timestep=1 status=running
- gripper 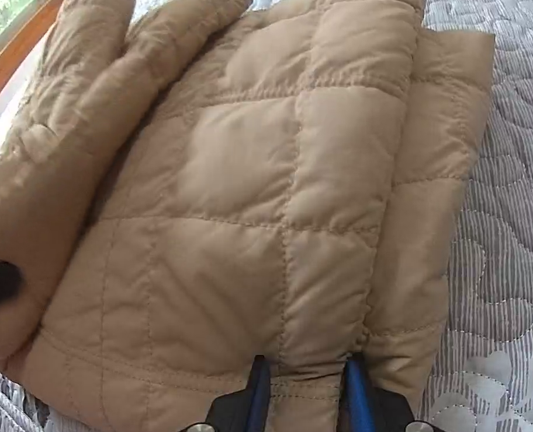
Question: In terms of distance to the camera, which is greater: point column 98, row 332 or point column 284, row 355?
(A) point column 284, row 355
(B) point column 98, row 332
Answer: B

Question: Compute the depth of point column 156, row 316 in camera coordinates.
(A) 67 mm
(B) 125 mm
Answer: B

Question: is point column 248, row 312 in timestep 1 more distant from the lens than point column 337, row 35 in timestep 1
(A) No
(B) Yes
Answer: A

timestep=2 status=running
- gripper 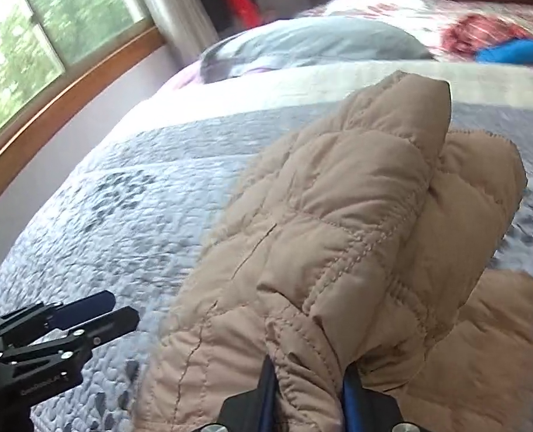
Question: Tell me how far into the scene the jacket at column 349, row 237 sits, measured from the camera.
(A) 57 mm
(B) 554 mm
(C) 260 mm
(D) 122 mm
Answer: D

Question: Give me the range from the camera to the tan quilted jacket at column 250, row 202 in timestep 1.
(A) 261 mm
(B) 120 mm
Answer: B

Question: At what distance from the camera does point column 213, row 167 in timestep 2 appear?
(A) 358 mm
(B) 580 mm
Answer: B

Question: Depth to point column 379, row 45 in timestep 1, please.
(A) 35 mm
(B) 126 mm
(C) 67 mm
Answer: B

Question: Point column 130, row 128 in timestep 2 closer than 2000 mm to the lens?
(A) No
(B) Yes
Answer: B

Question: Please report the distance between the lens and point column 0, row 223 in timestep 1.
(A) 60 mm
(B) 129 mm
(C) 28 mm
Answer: B

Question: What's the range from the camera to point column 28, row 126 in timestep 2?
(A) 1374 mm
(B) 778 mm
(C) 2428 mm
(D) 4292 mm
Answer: A

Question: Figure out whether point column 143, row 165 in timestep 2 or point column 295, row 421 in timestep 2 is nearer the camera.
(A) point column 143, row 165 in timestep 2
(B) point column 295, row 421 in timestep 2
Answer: B

